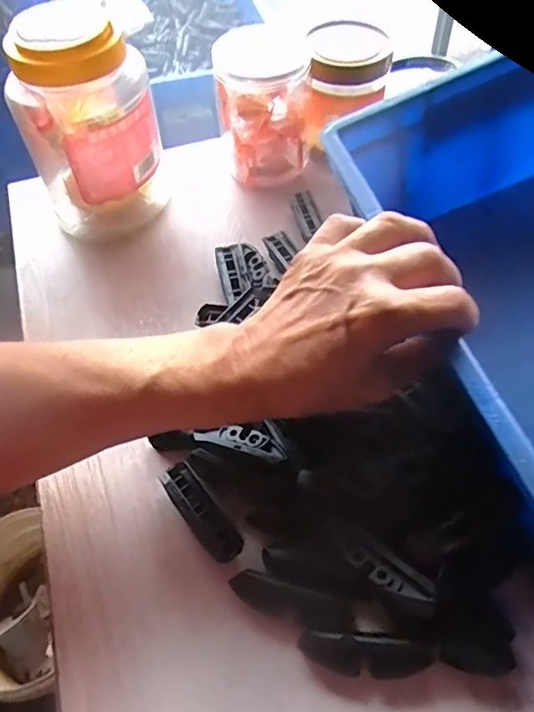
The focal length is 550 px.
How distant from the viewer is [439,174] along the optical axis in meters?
0.441

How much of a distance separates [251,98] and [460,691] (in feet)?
1.504

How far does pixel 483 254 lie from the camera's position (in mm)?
454

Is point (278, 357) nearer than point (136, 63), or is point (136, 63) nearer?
point (278, 357)

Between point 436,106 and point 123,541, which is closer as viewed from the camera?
point 123,541

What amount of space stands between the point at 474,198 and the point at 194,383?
32.5cm

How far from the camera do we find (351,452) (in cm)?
34.1

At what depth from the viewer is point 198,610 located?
0.322 metres

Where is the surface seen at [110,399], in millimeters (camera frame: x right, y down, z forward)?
(-85, 23, 296)

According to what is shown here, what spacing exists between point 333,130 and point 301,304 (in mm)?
170

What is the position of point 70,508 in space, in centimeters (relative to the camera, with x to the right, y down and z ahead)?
(-13.1, 10.2, 36.3)

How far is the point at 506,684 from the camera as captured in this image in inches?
11.63

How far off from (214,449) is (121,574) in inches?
3.73

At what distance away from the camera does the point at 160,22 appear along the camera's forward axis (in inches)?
48.94

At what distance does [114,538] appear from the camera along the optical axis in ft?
1.151

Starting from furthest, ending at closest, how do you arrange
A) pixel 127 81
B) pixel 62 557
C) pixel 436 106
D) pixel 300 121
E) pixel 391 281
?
pixel 300 121 > pixel 127 81 > pixel 436 106 > pixel 62 557 > pixel 391 281

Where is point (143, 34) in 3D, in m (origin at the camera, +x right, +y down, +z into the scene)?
(-0.276, -0.718, 1.219)

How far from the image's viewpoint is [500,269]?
443 millimetres

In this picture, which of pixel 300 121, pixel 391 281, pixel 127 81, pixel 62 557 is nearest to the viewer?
pixel 391 281

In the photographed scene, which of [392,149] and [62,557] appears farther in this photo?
[392,149]

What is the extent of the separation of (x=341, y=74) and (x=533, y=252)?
23.6 cm

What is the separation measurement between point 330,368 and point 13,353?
0.174 metres

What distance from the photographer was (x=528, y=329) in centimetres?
41.3
